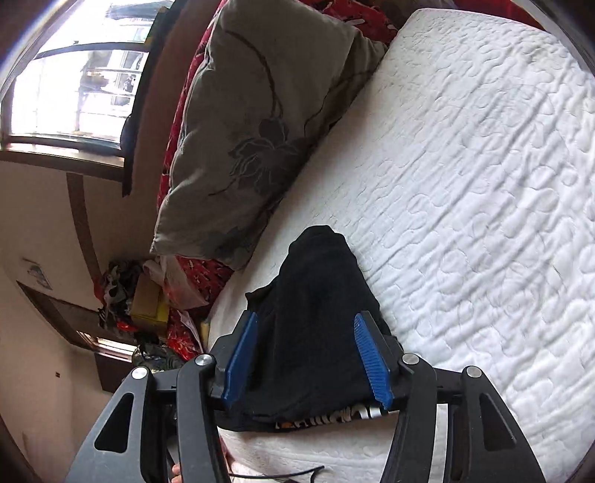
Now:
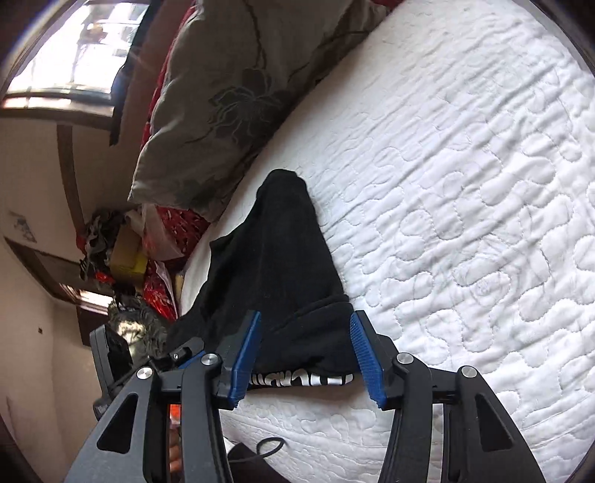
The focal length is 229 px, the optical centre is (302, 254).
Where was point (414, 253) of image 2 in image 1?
[456, 287]
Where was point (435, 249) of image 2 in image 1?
[472, 281]
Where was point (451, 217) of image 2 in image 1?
[481, 252]
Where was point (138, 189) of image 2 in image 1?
[161, 241]
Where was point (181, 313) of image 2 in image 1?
hidden
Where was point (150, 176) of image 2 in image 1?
[173, 229]
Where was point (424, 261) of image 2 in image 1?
[464, 292]
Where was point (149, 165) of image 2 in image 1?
[171, 217]
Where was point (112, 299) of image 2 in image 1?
[136, 348]
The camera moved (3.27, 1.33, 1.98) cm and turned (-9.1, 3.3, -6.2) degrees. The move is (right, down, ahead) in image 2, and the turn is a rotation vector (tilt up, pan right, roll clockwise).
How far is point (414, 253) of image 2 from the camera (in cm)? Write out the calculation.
In image 1: (456, 287)
Lens distortion: too large to triangulate
Depth ≈ 12.7 cm
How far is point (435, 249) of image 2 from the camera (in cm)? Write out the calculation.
In image 1: (472, 281)
Lens distortion: too large to triangulate
Depth ≈ 11.6 cm
